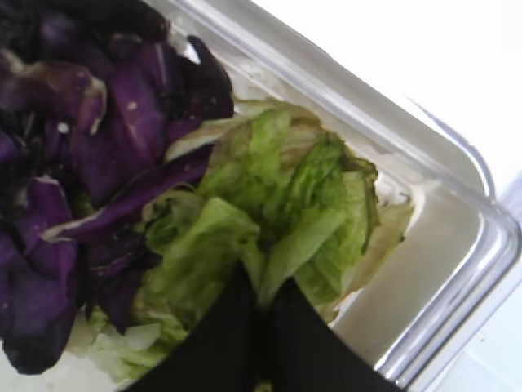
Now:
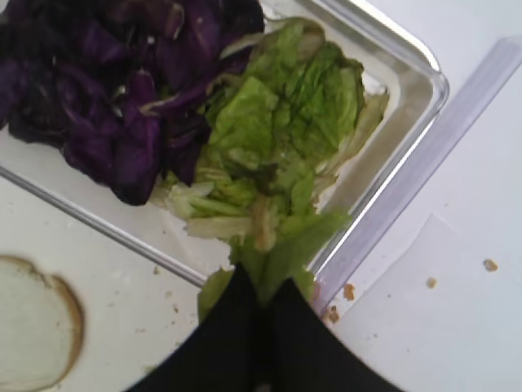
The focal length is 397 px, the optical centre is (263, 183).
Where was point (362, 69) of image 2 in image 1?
[376, 173]
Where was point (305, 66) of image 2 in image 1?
[293, 172]
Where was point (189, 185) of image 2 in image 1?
[123, 333]
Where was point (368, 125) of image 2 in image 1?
[382, 244]
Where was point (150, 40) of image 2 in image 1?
[62, 128]
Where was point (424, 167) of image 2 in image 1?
[457, 291]
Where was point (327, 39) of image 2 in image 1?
[325, 128]
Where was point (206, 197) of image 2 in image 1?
[147, 351]
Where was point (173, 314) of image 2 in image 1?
out of view
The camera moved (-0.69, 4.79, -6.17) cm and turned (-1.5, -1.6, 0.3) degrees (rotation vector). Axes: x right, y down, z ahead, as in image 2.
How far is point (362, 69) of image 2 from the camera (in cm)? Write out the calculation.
Same point in image 1: (376, 173)
Lens distortion: small
Corrected for the turn = (376, 173) rotated by (1.5, 1.6, -0.3) degrees = (388, 162)
Shift in y = 162 − 69 = 93 px
Pixels from centre = 162 − 183 = -21 px
Depth = (focal length × move down − pixels from centre × move ahead) ÷ shift = (397 × 4.79 − (-21) × (-6.17)) ÷ 93 = (1901.63 − 129.57) ÷ 93 = 1772.06 ÷ 93 = 19.1 cm
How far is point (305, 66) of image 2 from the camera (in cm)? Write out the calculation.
Same point in image 1: (293, 172)
Lens distortion: small
Corrected for the turn = (293, 172) rotated by (1.5, 1.6, -0.3) degrees = (304, 161)
Shift in y = 161 − 66 = 95 px
Pixels from centre = 161 − 183 = -22 px
Depth = (focal length × move down − pixels from centre × move ahead) ÷ shift = (397 × 4.79 − (-22) × (-6.17)) ÷ 95 = (1901.63 − 135.74) ÷ 95 = 1765.89 ÷ 95 = 18.6 cm
